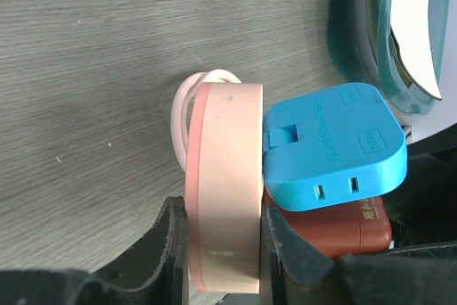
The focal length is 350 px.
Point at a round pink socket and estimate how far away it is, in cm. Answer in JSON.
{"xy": [226, 180], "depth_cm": 12.6}
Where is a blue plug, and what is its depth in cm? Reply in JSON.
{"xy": [333, 145], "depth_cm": 13.7}
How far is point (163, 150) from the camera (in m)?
0.267
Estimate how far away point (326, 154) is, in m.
0.135
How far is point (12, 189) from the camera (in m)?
0.192
